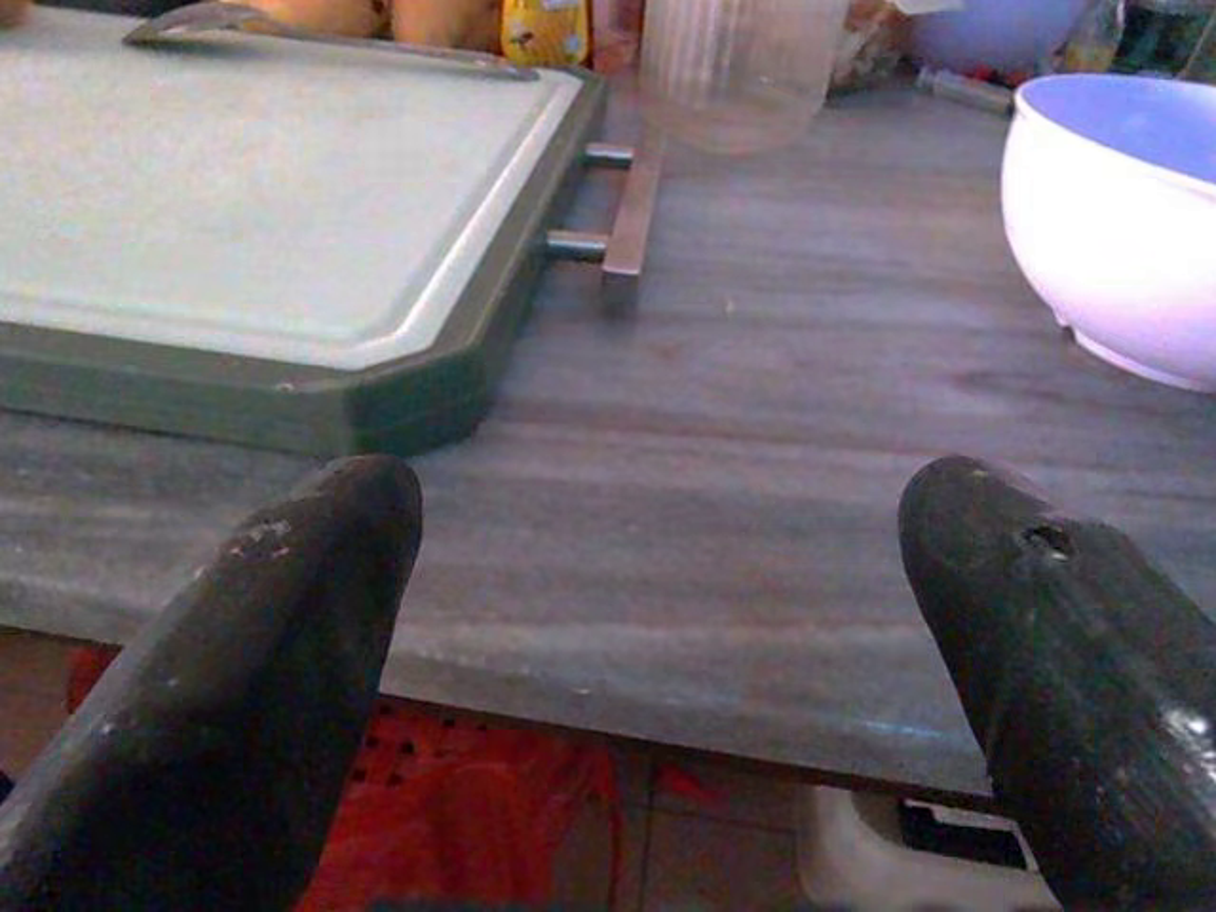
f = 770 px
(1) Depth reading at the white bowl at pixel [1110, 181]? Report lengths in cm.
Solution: approx. 19.1 centimetres
